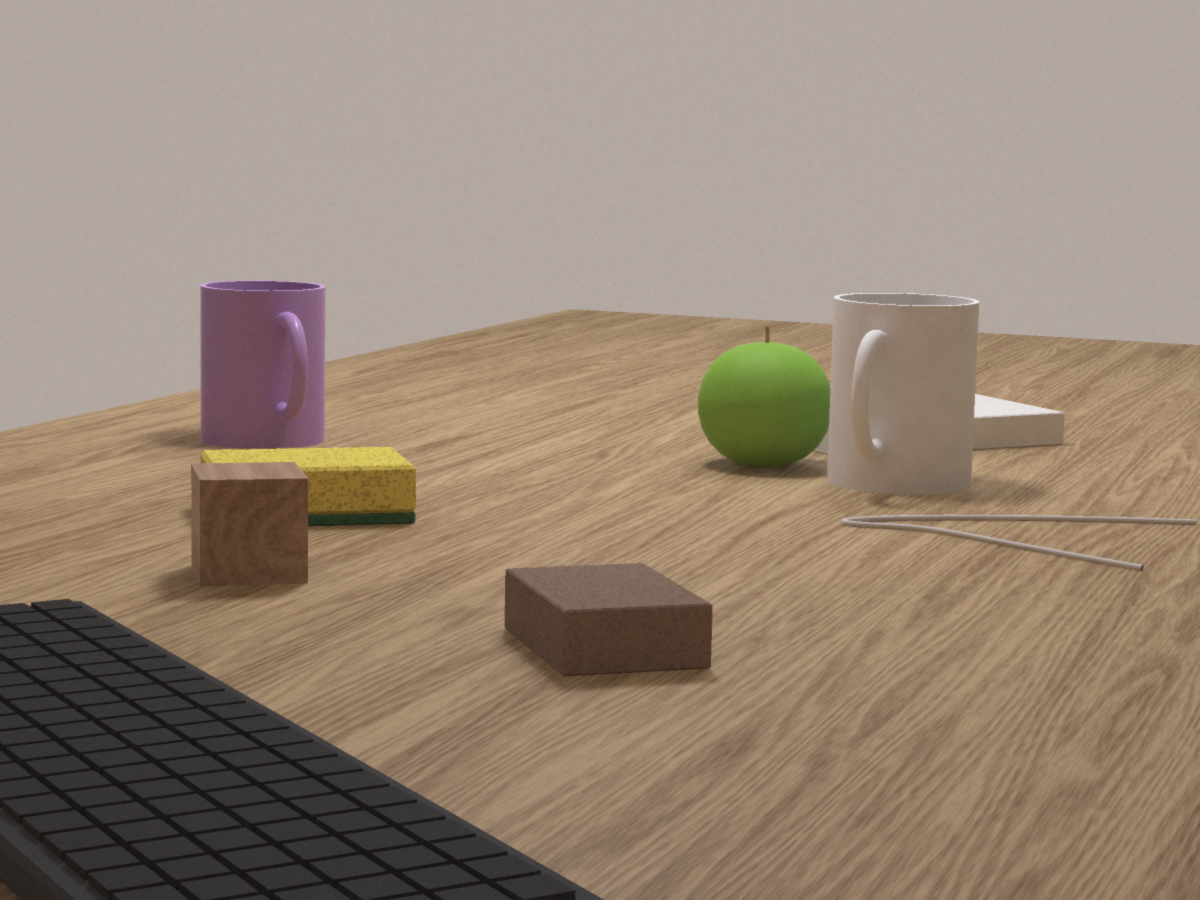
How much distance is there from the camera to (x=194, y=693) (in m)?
0.870

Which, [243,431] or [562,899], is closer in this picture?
[562,899]

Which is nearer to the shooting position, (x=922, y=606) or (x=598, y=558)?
(x=922, y=606)

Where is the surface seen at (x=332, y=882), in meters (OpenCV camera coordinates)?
(-0.073, 0.118, 0.672)

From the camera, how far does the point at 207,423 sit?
5.115ft

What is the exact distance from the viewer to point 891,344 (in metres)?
1.416

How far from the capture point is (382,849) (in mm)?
699

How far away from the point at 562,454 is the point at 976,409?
0.290 meters

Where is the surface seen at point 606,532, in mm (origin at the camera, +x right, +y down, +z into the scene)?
(3, 43, 1287)

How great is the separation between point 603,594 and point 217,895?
366 millimetres

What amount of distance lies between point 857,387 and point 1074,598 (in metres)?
0.275

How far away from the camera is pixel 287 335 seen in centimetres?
154.0

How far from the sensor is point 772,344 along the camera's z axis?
1504 mm

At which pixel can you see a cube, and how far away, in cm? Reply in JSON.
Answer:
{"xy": [249, 523], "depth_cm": 113.1}

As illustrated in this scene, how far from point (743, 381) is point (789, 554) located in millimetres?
260

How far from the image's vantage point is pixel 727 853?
0.756 metres

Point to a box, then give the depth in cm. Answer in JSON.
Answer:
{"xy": [607, 619], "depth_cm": 97.6}

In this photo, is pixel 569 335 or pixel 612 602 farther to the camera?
pixel 569 335

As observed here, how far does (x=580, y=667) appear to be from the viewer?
976 mm
